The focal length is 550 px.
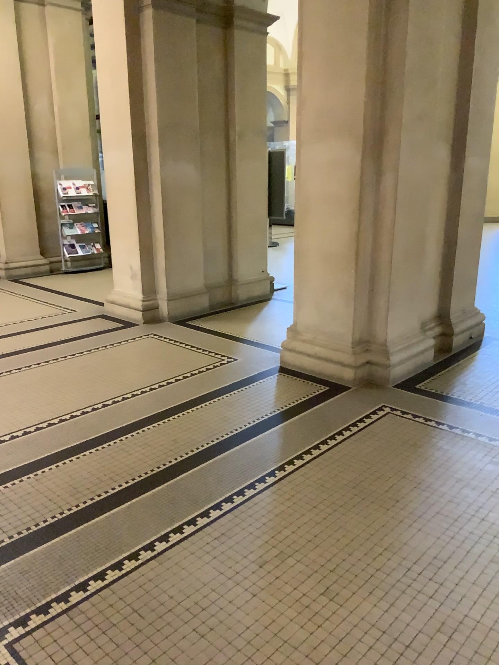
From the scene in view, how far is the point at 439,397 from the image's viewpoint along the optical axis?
387 cm

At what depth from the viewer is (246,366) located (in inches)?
178

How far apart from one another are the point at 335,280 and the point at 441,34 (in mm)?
1876

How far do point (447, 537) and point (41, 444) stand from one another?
2.24 metres

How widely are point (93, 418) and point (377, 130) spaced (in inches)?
108

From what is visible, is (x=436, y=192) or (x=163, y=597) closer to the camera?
(x=163, y=597)

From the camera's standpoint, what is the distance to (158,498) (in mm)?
2684

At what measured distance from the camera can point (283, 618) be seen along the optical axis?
196cm

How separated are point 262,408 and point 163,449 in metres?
0.83

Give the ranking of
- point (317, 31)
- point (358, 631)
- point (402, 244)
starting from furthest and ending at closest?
point (402, 244), point (317, 31), point (358, 631)

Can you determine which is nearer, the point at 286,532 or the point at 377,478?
the point at 286,532

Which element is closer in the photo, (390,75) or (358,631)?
(358,631)

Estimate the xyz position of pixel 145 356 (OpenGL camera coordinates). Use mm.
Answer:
(-887, -265, -4762)

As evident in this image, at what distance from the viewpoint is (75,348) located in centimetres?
493

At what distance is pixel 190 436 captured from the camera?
3.34m

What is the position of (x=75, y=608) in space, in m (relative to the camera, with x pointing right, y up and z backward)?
(-0.63, -1.03, -2.01)

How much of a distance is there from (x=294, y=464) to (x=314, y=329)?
1537mm

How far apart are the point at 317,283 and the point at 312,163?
88 centimetres

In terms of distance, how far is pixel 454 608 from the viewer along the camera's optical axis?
200cm

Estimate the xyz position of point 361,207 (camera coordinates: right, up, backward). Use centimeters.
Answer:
(81, 84, -397)

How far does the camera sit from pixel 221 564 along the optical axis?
223cm

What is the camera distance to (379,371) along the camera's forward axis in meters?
4.14

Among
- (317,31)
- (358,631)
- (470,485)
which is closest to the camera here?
(358,631)
